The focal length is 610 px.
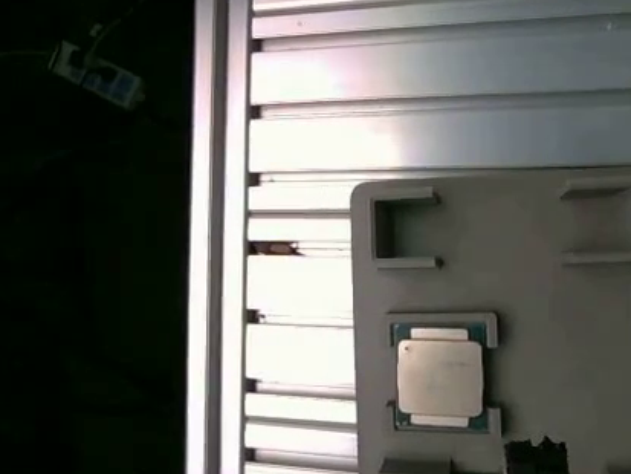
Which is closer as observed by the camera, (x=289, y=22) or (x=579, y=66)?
(x=579, y=66)

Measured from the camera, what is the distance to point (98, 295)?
4.078 feet

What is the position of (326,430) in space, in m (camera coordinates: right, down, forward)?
(0.006, 0.106, 0.333)

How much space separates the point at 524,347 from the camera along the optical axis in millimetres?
298

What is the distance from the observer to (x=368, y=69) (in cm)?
33.4

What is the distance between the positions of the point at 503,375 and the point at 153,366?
101.8cm

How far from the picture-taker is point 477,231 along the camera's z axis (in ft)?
1.006

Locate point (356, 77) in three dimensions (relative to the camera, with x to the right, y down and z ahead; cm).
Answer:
(2.3, -8.9, 33.6)

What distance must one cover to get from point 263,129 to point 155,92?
0.951m

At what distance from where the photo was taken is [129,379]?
1.221m

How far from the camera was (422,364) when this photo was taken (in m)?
0.298

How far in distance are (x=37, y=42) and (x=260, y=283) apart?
118.4cm

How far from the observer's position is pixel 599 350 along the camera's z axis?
0.290 meters

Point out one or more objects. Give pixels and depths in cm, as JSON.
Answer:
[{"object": "ribbed aluminium table", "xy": [527, 87], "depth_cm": 31.2}, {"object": "cpu", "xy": [440, 375], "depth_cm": 29.6}, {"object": "tray", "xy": [573, 300], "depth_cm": 29.4}]

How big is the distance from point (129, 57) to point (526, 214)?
111.3 cm

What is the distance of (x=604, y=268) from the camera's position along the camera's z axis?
11.44 inches

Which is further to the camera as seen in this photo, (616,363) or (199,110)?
(199,110)

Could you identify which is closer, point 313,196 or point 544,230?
point 544,230
